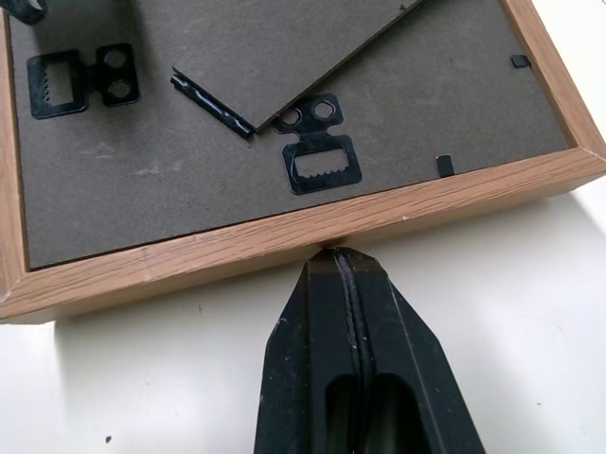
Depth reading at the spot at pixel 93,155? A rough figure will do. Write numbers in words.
ten centimetres
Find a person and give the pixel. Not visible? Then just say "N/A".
N/A
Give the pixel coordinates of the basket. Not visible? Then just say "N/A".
N/A
